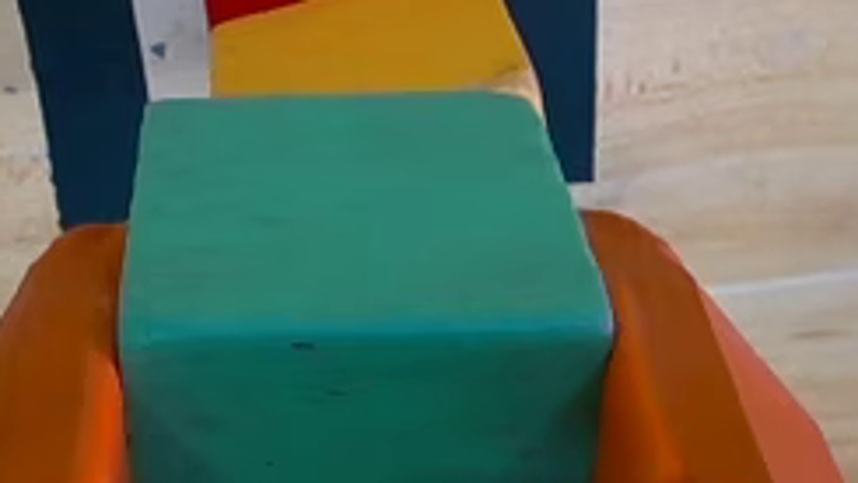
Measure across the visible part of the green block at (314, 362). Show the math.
Physical size ≈ 4.0 cm
Opposite edges: (124, 362), (604, 362)
Apparent size = 604 - 124 = 480 px
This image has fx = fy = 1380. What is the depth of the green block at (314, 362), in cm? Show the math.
Depth = focal length * physical size / apparent size = 1380 * 4.0 / 480 = 11.5 cm
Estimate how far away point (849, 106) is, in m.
0.256
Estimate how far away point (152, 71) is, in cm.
24.9
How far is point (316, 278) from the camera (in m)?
0.118
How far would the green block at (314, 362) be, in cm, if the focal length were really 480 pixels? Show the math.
Depth = focal length * physical size / apparent size = 480 * 4.0 / 480 = 4.0 cm
